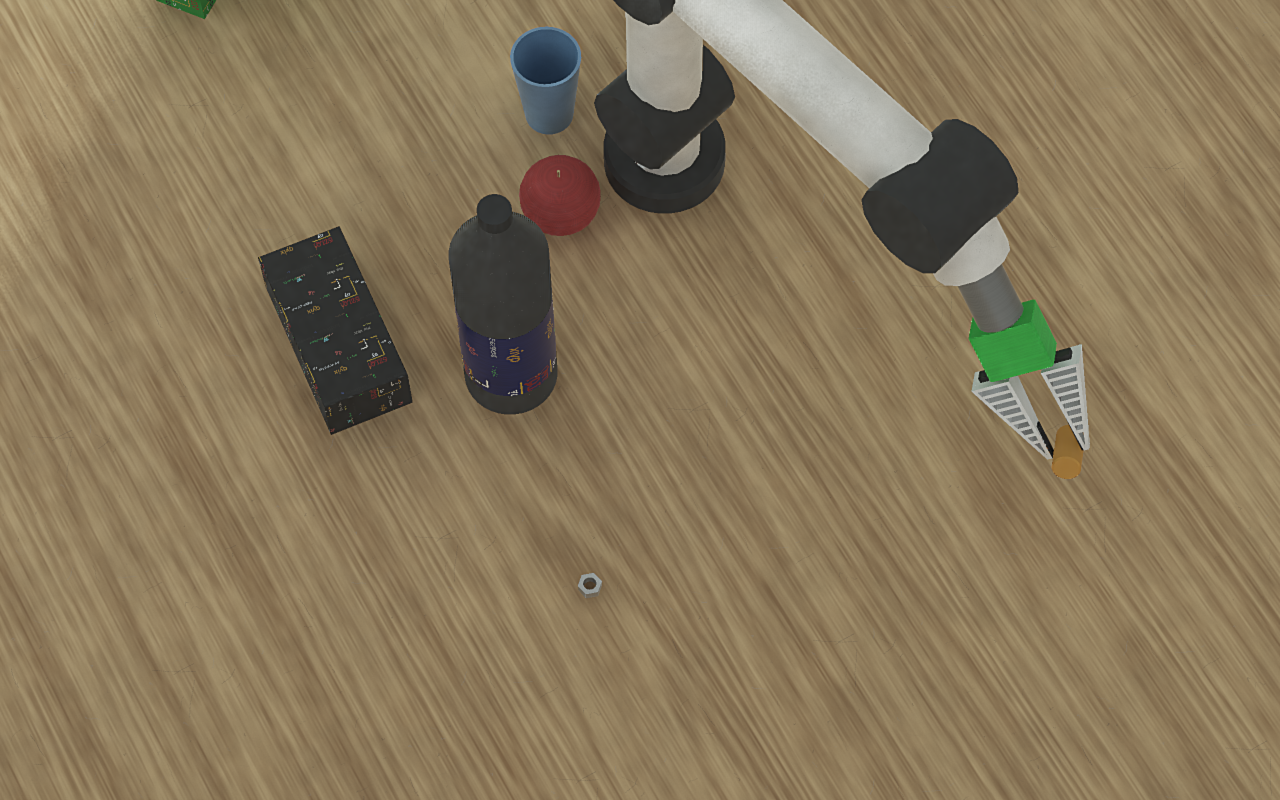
If I'm looking through this camera, how far away is the box at (x=335, y=330) (meters)?
Answer: 2.71
If I'm looking through this camera, how far away is the bottle at (x=504, y=308) (meters)?
Answer: 2.54
If I'm looking through this camera, how far away is the cup at (x=547, y=77) (meters)?
Answer: 2.86
If I'm looking through this camera, how far away is the nut at (x=589, y=579) (meters)?
Answer: 2.66
